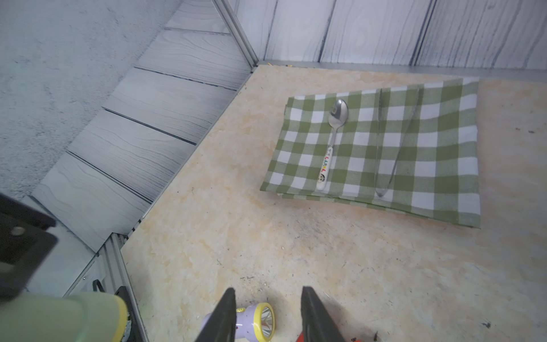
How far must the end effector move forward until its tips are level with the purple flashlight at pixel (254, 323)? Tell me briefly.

0.095 m or so.

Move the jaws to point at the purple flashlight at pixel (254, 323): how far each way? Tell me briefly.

0.023 m left and 0.195 m down.

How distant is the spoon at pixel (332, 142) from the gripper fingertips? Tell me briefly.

I estimate 0.313 m.

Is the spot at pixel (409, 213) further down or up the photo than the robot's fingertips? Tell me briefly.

In the photo, the spot at pixel (409, 213) appears further up.

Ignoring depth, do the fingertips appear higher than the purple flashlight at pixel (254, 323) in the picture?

Yes.

